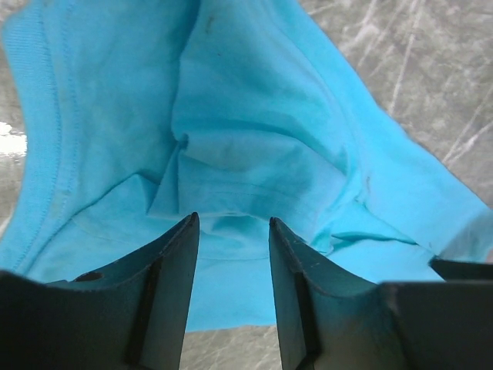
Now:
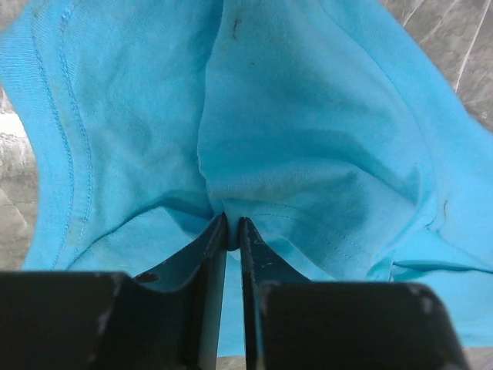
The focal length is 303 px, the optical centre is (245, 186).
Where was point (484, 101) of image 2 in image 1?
[410, 114]
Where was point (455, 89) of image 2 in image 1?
[392, 106]
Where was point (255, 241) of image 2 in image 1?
on the gripper
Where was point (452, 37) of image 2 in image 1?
[388, 72]
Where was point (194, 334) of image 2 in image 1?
on the gripper
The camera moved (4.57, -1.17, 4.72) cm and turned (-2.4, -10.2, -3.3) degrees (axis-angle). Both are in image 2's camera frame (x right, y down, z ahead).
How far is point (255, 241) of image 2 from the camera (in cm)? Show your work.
In image 1: it moves with the camera, so can't triangulate
Estimated depth ≈ 10.8 cm
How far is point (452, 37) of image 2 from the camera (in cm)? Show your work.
In image 1: (388, 72)
Lens distortion: small
Corrected for the turn = (388, 72) rotated by (2.4, 10.2, 3.3) degrees = (472, 55)
Shift in x = 472 − 452 = 20 px
Pixels from centre = 472 − 245 = 227 px
Depth = (focal length × move right − pixels from centre × move ahead) / shift = (303 × 4.57 − 227 × 4.72) / 20 = (1384.71 − 1071.44) / 20 = 313.27 / 20 = 15.7 cm
